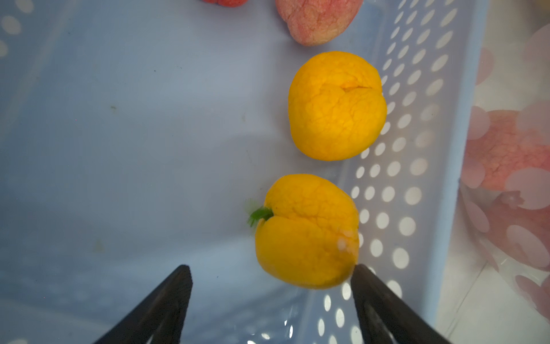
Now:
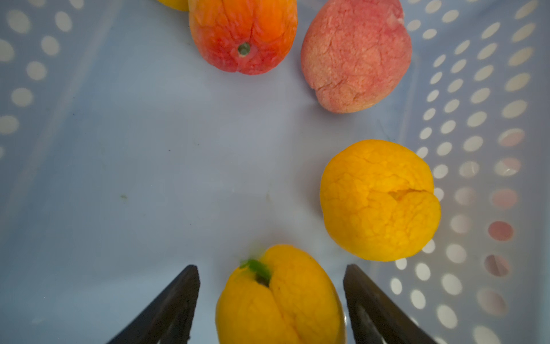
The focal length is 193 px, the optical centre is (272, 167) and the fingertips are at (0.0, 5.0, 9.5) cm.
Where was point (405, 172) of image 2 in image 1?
[354, 70]
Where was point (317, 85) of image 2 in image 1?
[287, 13]
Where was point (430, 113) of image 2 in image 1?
[391, 47]
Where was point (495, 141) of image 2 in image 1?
[433, 47]
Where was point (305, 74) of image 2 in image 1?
[277, 6]
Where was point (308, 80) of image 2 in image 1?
[280, 11]
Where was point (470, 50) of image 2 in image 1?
out of view
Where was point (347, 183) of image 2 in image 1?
[305, 81]
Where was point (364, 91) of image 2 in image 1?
[324, 11]
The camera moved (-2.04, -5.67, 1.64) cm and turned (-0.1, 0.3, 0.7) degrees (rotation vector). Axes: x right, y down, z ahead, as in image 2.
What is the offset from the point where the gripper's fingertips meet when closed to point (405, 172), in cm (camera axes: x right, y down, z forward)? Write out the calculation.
Match in image 1: (354, 70)
Lens distortion: small
Without the rotation = (354, 70) rotated by (0.1, -0.3, -0.7) degrees = (352, 69)
Disparity in y = 69 - 172 = -103 px
Pixels from centre = 69 - 167 = -98 px
Depth = (focal length * move down - pixels from centre * move ahead) / disparity = (193 * (-5.67) - (-98) * 1.64) / (-103) = (-1094.31 - (-160.72)) / (-103) = -933.59 / (-103) = 9.1 cm
Right of the camera = (x - centre x) * depth / focal length = (405 - 272) * 9.1 / 193 = 6.3 cm
Down from the camera = (y - centre y) * depth / focal length = (172 - 167) * 9.1 / 193 = 0.2 cm
Offset = (right, down, depth) - fingertips = (6.3, 0.2, 9.1) - (0.0, 5.0, 9.5) = (6.3, -4.8, -0.4) cm
Between the fingers? no
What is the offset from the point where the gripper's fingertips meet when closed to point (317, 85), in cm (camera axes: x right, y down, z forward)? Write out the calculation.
Match in image 1: (287, 13)
Lens distortion: small, but non-square pixels can throw off triangulation
Estimated depth: about 12.4 cm
Right of the camera: about 2.9 cm
Down from the camera: about -5.0 cm
Offset = (right, down, depth) - fingertips = (2.9, -5.0, 12.4) - (0.0, 5.0, 9.5) = (2.9, -10.0, 2.9) cm
Between the fingers? no
